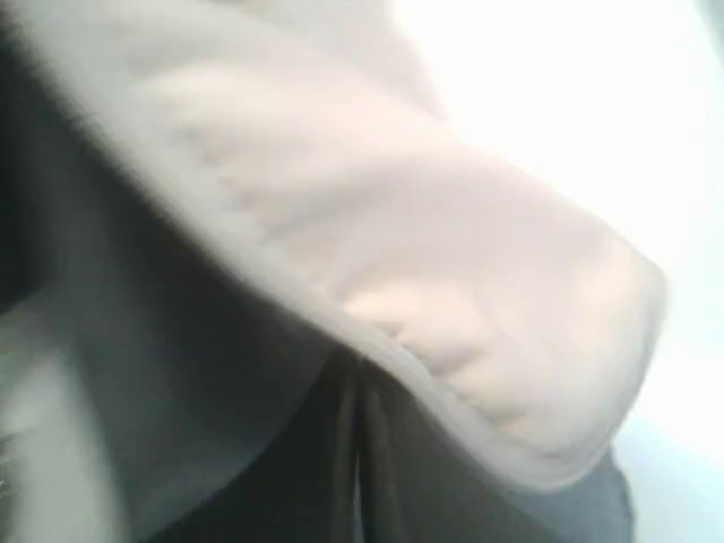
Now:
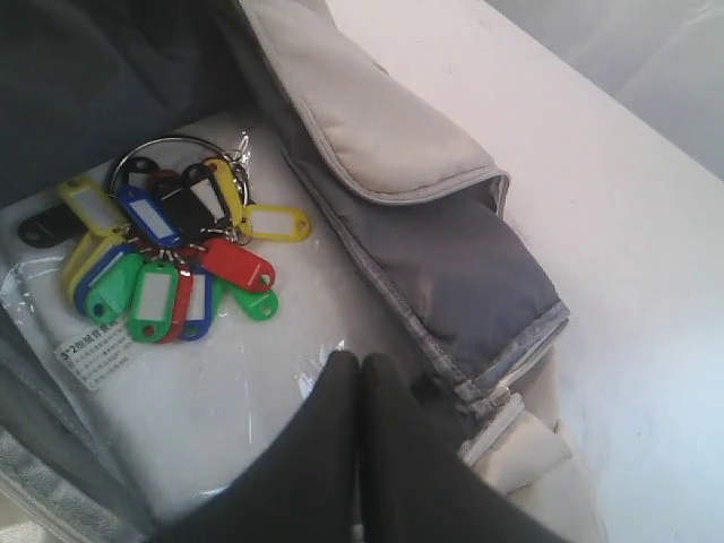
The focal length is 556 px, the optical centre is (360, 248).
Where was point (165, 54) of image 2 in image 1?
out of view
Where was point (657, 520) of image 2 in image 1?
out of view
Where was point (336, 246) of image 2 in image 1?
out of view
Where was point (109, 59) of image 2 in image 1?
out of view
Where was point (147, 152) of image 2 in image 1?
out of view
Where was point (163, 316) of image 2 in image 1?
out of view
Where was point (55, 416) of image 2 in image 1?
out of view
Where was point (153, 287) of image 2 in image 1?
out of view
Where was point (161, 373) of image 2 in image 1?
out of view
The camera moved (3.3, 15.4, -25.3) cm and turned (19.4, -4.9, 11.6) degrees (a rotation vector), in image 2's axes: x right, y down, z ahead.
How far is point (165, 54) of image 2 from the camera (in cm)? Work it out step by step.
In image 1: out of view, so can't triangulate
Depth ≈ 32.8 cm
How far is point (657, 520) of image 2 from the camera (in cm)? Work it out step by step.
In image 1: out of view, so can't triangulate
Depth ≈ 43.0 cm
